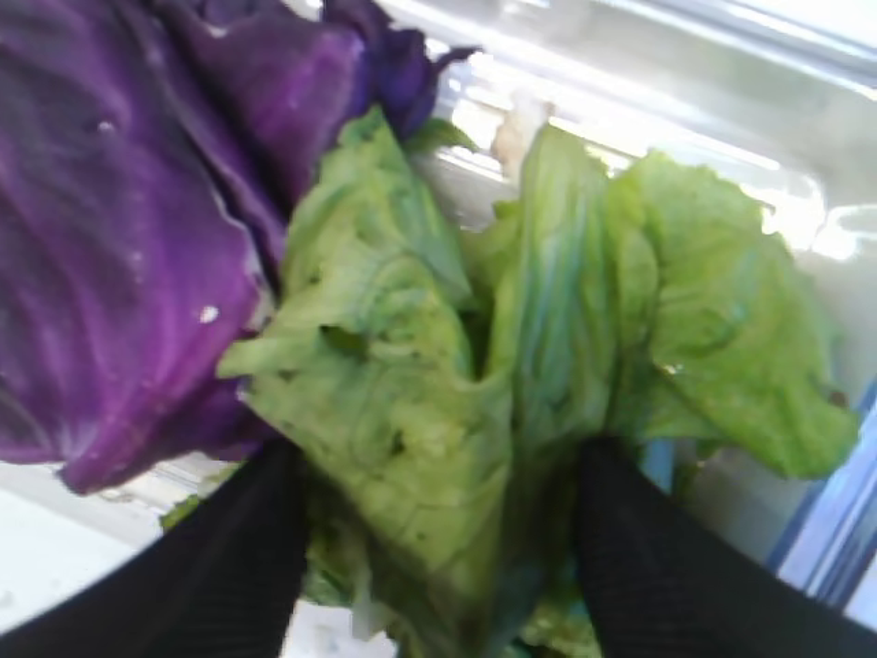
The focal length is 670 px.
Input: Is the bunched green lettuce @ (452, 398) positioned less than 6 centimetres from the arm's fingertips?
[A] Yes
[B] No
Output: [A] Yes
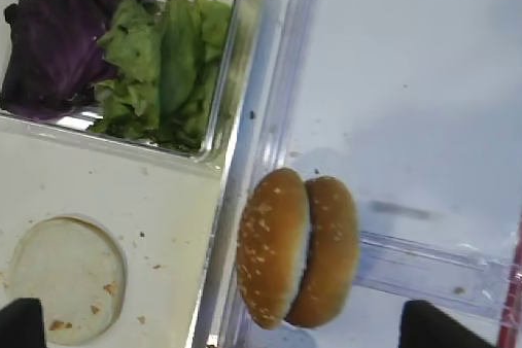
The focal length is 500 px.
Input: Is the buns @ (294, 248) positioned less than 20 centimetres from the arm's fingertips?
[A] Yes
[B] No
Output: [A] Yes
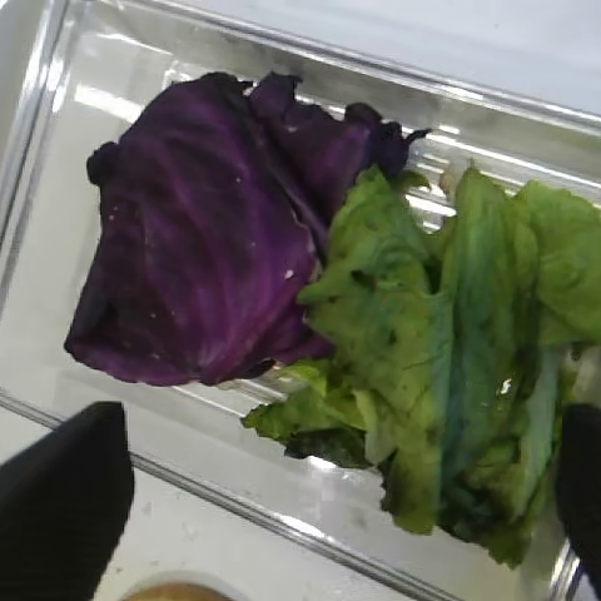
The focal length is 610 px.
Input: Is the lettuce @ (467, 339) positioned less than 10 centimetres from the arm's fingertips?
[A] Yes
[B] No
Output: [A] Yes
